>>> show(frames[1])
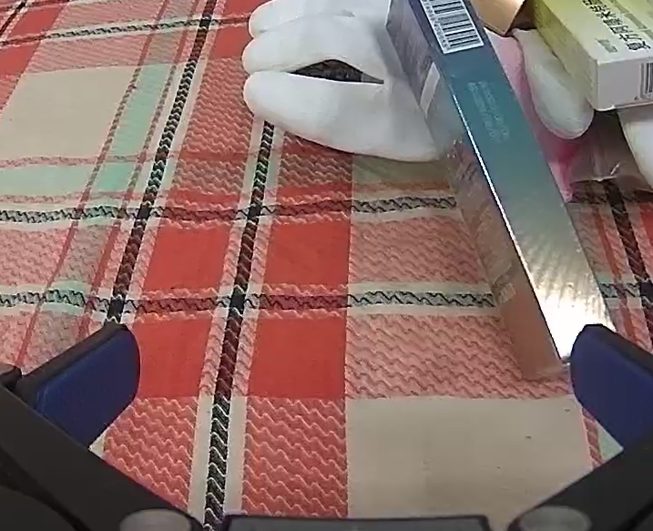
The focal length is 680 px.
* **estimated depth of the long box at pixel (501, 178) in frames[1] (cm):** 20.1
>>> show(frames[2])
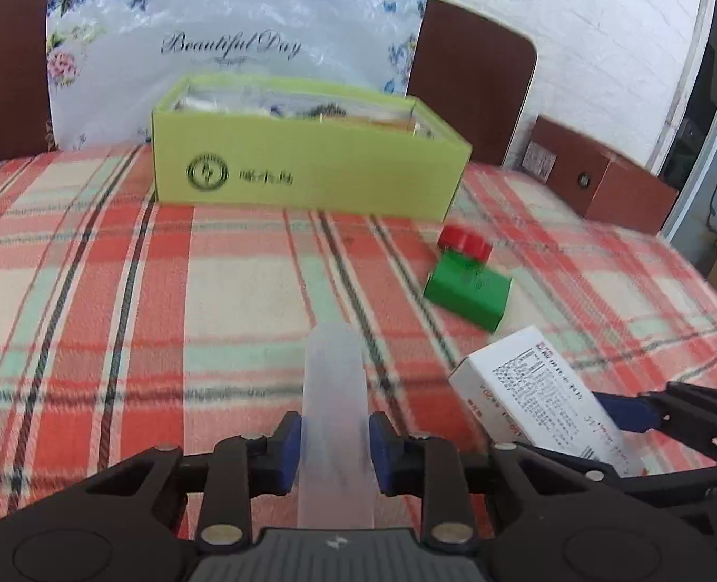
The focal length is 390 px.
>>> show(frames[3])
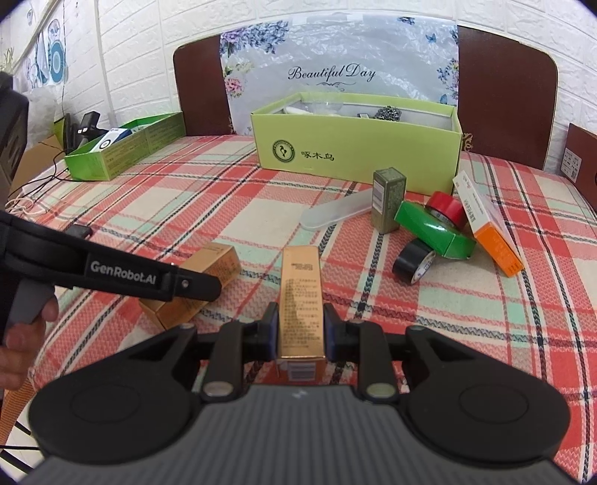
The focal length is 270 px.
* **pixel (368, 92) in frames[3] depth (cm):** 44.7
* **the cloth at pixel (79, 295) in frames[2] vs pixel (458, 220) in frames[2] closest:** cloth at pixel (79, 295) in frames[2]
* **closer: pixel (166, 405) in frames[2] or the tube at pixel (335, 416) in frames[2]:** tube at pixel (335, 416) in frames[2]
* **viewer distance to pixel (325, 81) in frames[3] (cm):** 46.6
